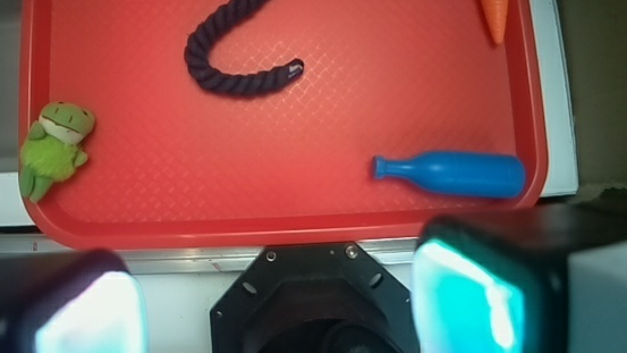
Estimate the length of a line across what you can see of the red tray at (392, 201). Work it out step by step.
True size: about 42.3 cm
Edges: (21, 71), (532, 42)
Size in pixels = sqrt((532 - 21)^2 + (71 - 42)^2) = 512 px
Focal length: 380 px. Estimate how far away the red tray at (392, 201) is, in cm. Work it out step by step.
Depth = focal length * true size / size in pixels = 380 * 42.3 / 512 = 31.4 cm
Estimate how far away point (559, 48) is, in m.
0.319
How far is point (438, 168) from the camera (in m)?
0.287
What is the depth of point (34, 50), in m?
0.292
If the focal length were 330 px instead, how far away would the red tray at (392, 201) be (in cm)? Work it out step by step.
Depth = focal length * true size / size in pixels = 330 * 42.3 / 512 = 27.3 cm
